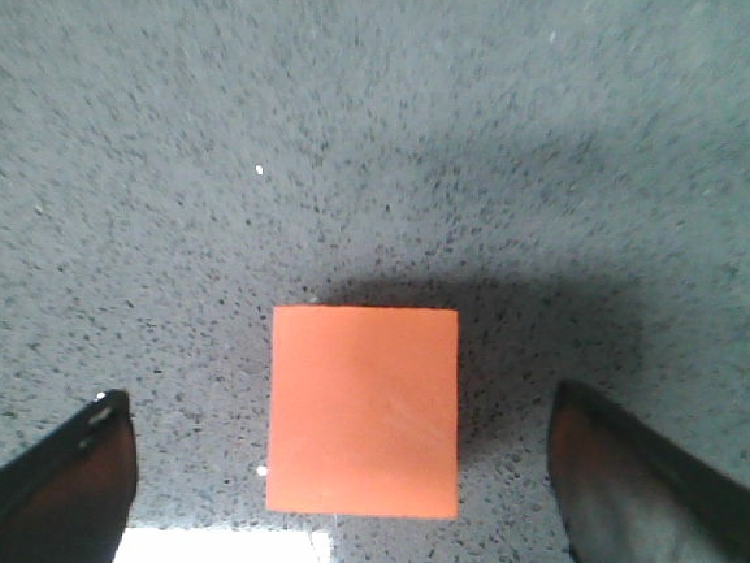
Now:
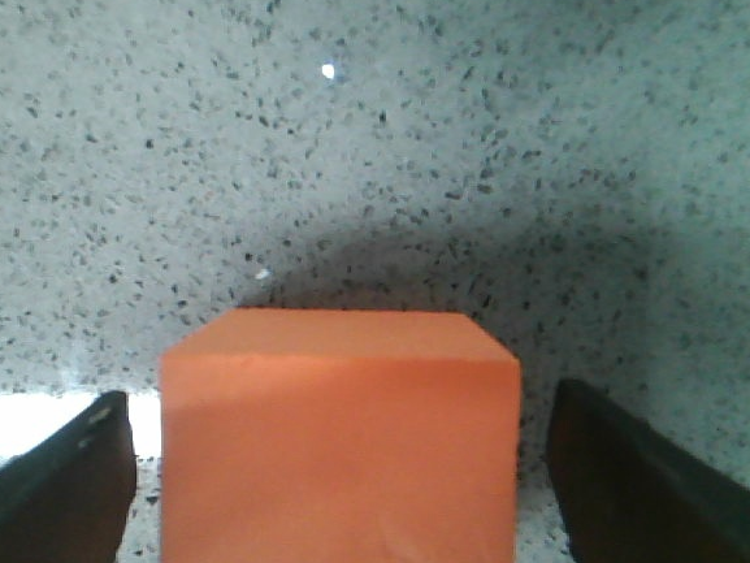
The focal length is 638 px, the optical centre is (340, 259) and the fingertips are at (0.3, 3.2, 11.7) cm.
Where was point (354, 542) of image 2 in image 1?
[372, 403]
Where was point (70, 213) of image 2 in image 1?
[198, 262]
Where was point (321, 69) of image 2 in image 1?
[351, 181]
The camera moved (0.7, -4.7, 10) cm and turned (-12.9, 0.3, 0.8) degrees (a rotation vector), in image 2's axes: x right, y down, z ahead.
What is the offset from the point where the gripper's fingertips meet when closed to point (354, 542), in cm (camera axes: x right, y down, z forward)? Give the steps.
Same point in image 1: (372, 403)
Lens distortion: small
Corrected for the turn = (372, 403) rotated by (12.9, -0.3, -0.8) degrees = (369, 257)
Disparity in y = 257 - 542 = -285 px
Pixels from centre = 257 - 259 = -2 px
Depth = (focal length * move down - pixels from centre * move ahead) / disparity = (638 * (-4.7) - (-2) * 10) / (-285) = (-2998.6 - (-20)) / (-285) = -2978.6 / (-285) = 10.5 cm
Right of the camera = (x - centre x) * depth / focal length = (354 - 340) * 10.5 / 638 = 0.2 cm
Down from the camera = (y - centre y) * depth / focal length = (542 - 259) * 10.5 / 638 = 4.7 cm
From the fingertips = (right, down, depth) - fingertips = (0.2, 4.7, 10.5) - (0.3, 3.2, 11.7) = (-0.1, 1.5, -1.2) cm
Would the fingertips close on that exact spot? yes
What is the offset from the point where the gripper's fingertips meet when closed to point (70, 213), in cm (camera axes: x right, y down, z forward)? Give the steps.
Same point in image 1: (198, 262)
Lens distortion: small
Corrected for the turn = (198, 262) rotated by (12.9, -0.3, -0.8) degrees = (190, 118)
Disparity in x = 190 - 70 = 120 px
Pixels from centre = 190 - 340 = -150 px
Depth = (focal length * move right - pixels from centre * move ahead) / disparity = (638 * 0.7 - (-150) * 10) / 120 = (446.6 - (-1500)) / 120 = 1946.6 / 120 = 16.2 cm
Right of the camera = (x - centre x) * depth / focal length = (70 - 340) * 16.2 / 638 = -6.9 cm
Down from the camera = (y - centre y) * depth / focal length = (213 - 259) * 16.2 / 638 = -1.2 cm
From the fingertips = (right, down, depth) - fingertips = (-6.9, -1.2, 16.2) - (0.3, 3.2, 11.7) = (-7.2, -4.4, 4.5) cm
Would the fingertips close on that exact spot? no
